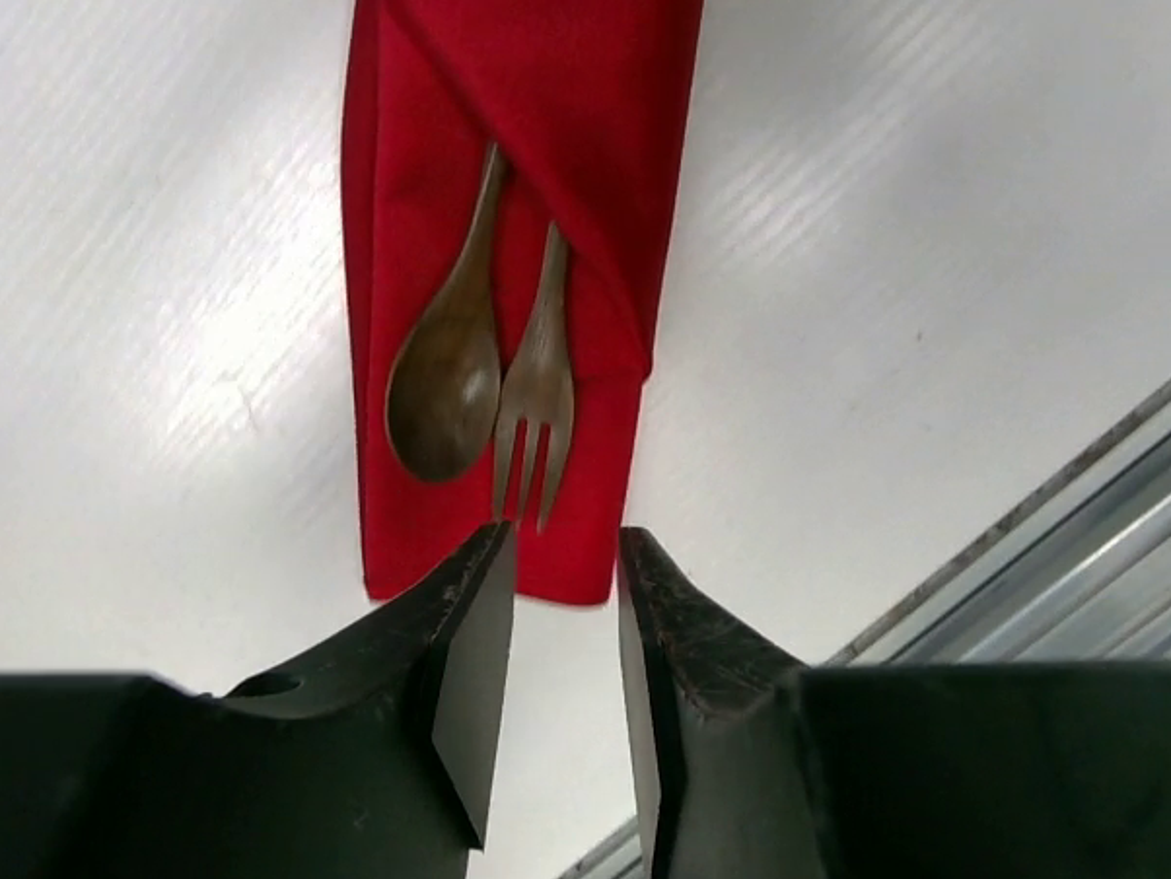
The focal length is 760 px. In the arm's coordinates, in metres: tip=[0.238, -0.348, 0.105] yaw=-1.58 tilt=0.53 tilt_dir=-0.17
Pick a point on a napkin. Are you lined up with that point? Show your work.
Napkin: pixel (568, 72)
Spot straight below the gripper: (548, 413)
Gap right in the picture ≈ 0.008 m
Gap up in the picture ≈ 0.089 m
Picture right, in the arm's axes = (cos(yaw), sin(yaw)) = (cos(-1.58), sin(-1.58)) = (-0.009, -1.000)
Picture up, in the arm's axes = (-sin(yaw), cos(yaw)) = (1.000, -0.009)
Move = gap right * picture right + gap up * picture up = 0.008 * (-0.009, -1.000) + 0.089 * (1.000, -0.009) = (0.089, -0.009) m
New position = tip + move = (0.238, -0.348) + (0.089, -0.009) = (0.327, -0.357) m
Distance to move = sqrt(0.089^2 + (-0.009)^2) = 0.089 m
Lined up (within 0.02 m)? 0.089 >= 0.02, so no
